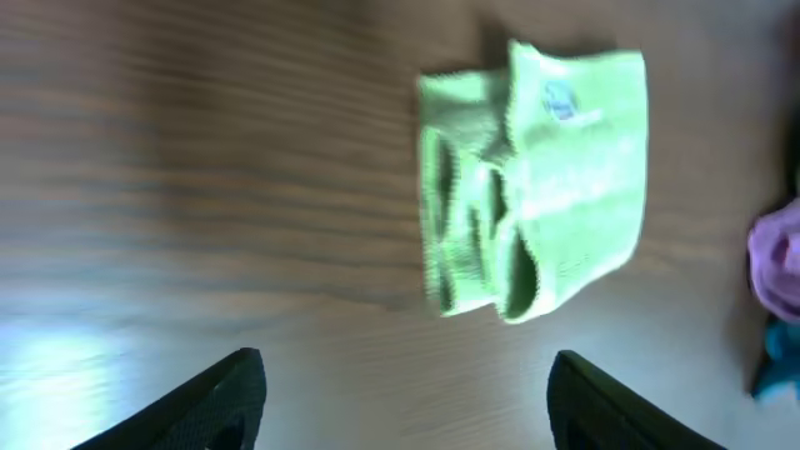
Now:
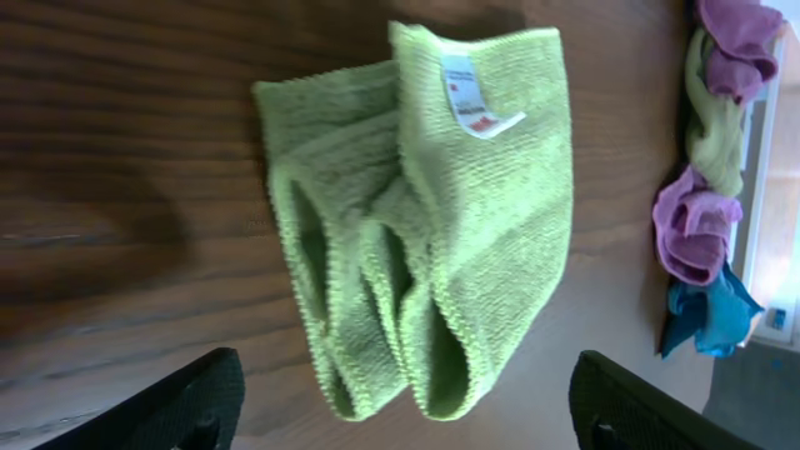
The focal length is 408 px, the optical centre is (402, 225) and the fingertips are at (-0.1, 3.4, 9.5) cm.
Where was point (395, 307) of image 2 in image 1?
[491, 230]
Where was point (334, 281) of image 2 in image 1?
[452, 207]
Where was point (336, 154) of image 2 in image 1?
[465, 122]
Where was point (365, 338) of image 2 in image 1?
[466, 257]
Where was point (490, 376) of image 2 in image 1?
[552, 300]
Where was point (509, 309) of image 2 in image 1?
[575, 257]
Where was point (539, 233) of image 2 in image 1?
[610, 212]
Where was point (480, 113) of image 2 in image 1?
[567, 109]
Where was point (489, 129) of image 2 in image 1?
[572, 121]
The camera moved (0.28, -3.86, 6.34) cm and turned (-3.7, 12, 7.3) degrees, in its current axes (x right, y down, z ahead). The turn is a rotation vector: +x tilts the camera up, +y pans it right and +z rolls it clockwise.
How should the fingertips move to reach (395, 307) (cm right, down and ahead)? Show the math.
In image 1: (491, 230)
Lens distortion: small
Corrected for the turn = (491, 230) rotated by (3.7, -12, -7.3) degrees = (403, 198)
Shift in y = 198 − 307 = -109 px
Pixels from centre = 198 − 225 = -27 px
Depth = (focal length × move down − pixels from centre × move ahead) / shift = (408 × (-3.86) − (-27) × 6.34) / (-109) = (-1574.88 − (-171.18)) / (-109) = -1403.7 / (-109) = 12.9 cm
Right of the camera = (x − centre x) × depth / focal length = (395 − 402) × 12.9 / 408 = -0.2 cm
Down from the camera = (y − centre y) × depth / focal length = (307 − 225) × 12.9 / 408 = 2.6 cm
Offset = (right, down, depth) − fingertips = (-0.2, 2.6, 12.9) − (-0.1, 3.4, 9.5) = (-0.1, -0.8, 3.4) cm
Between the fingers? no
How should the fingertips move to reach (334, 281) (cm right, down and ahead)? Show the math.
In image 1: (452, 207)
Lens distortion: small
Corrected for the turn = (452, 207) rotated by (3.7, -12, -7.3) degrees = (362, 180)
Shift in y = 180 − 281 = -101 px
Pixels from centre = 180 − 225 = -45 px
Depth = (focal length × move down − pixels from centre × move ahead) / shift = (408 × (-3.86) − (-45) × 6.34) / (-101) = (-1574.88 − (-285.3)) / (-101) = -1289.58 / (-101) = 12.8 cm
Right of the camera = (x − centre x) × depth / focal length = (334 − 402) × 12.8 / 408 = -2.1 cm
Down from the camera = (y − centre y) × depth / focal length = (281 − 225) × 12.8 / 408 = 1.8 cm
Offset = (right, down, depth) − fingertips = (-2.1, 1.8, 12.8) − (-0.1, 3.4, 9.5) = (-2.0, -1.6, 3.3) cm
Between the fingers? no
